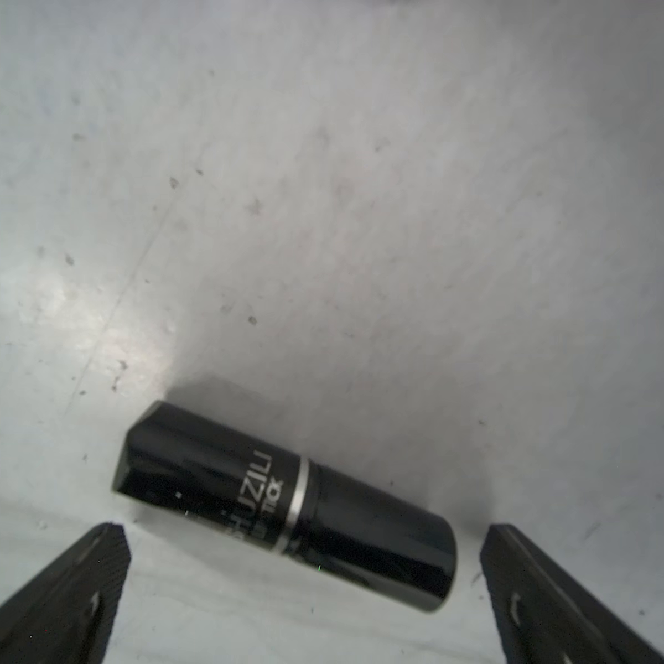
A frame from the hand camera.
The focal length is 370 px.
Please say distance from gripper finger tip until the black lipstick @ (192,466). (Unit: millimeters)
Around 37 millimeters.
